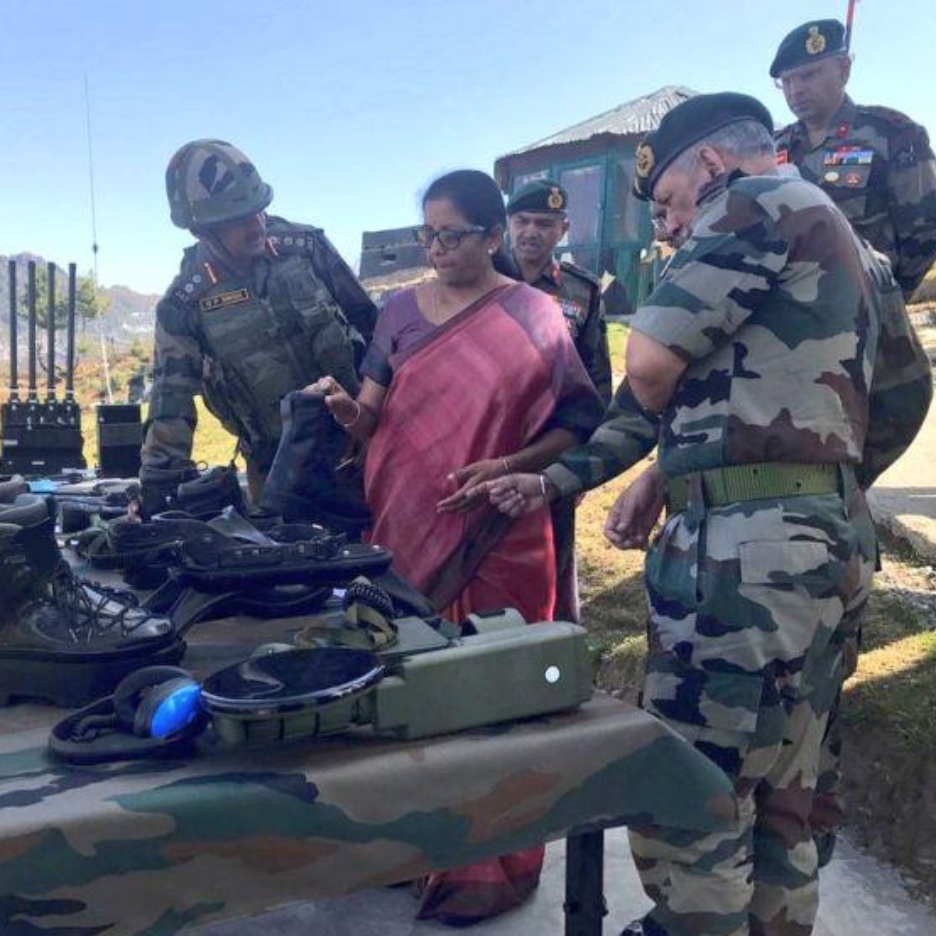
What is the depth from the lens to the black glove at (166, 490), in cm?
288.1
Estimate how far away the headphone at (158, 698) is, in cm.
130.3
